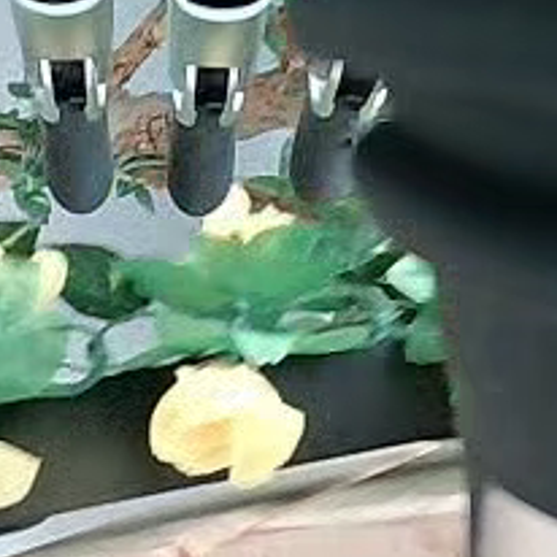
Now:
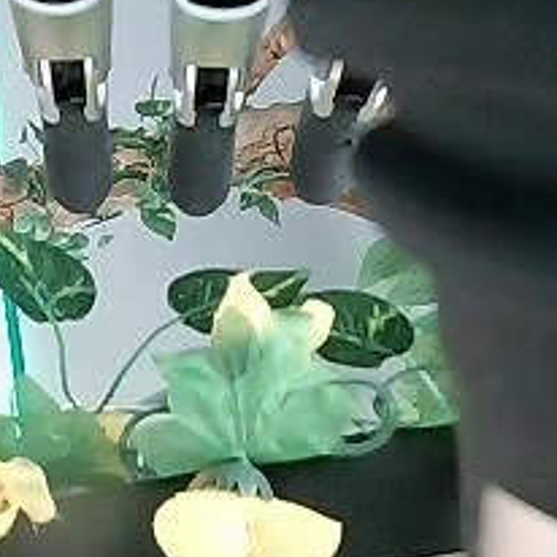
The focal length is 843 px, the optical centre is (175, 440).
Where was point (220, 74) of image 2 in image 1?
on the gripper
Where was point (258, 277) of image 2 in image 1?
out of view
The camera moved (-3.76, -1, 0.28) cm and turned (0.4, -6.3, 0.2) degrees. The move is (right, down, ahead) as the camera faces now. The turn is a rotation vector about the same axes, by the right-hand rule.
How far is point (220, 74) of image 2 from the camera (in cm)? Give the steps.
Match in image 1: it moves with the camera, so can't triangulate
Depth ~ 15.9 cm
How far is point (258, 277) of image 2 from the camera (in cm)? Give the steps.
Match in image 1: out of view, so can't triangulate
Depth ~ 19.2 cm
